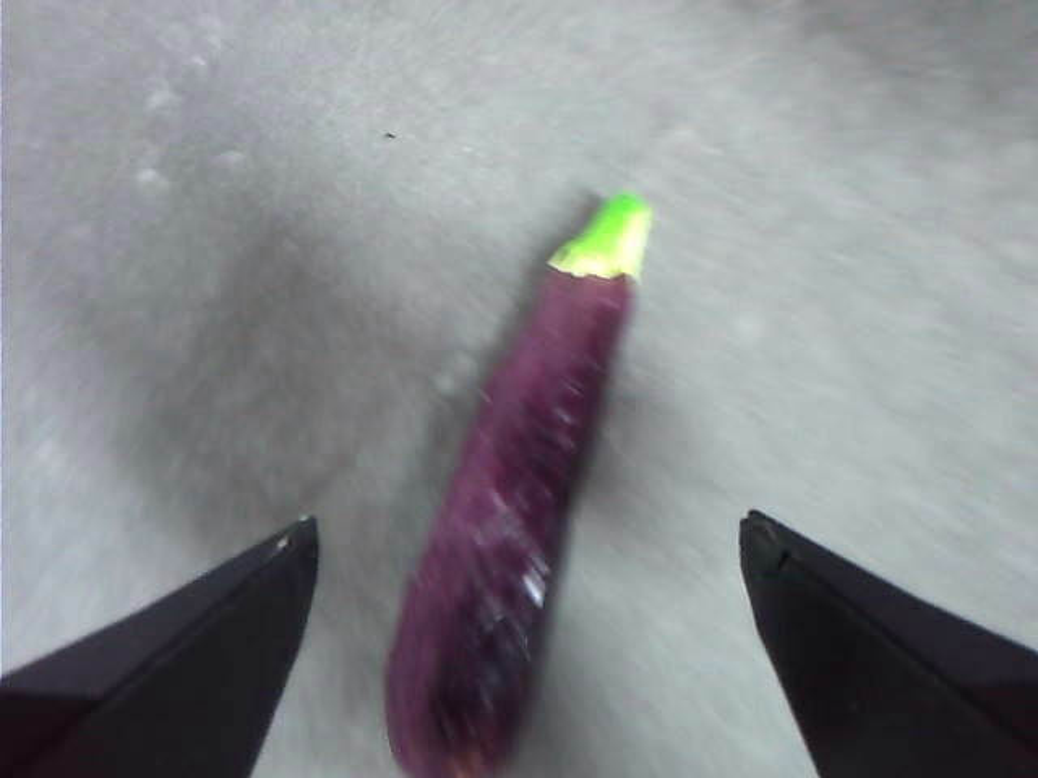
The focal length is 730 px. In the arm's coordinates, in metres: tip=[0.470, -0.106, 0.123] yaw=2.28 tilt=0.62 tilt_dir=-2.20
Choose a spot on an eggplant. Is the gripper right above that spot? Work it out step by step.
Eggplant: pixel (519, 504)
Spot straight below the gripper: (586, 552)
Offset right in the image ≈ -0.016 m
Offset up in the image ≈ 0.012 m
Image right, in the arm's axes = (cos(yaw), sin(yaw)) = (cos(2.28), sin(2.28)) = (-0.651, 0.759)
Image up, in the arm's axes = (-sin(yaw), cos(yaw)) = (-0.759, -0.651)
Move = offset right · image right + offset up · image up = -0.016 · (-0.651, 0.759) + 0.012 · (-0.759, -0.651) = (0.001, -0.020) m
New position = tip + move = (0.470, -0.106) + (0.001, -0.020) = (0.471, -0.126) m
Length of the move = √(0.001² + (-0.020)²) = 0.02002 m
Lined up (within 0.02 m)? 0.02002 ≥ 0.02, so no
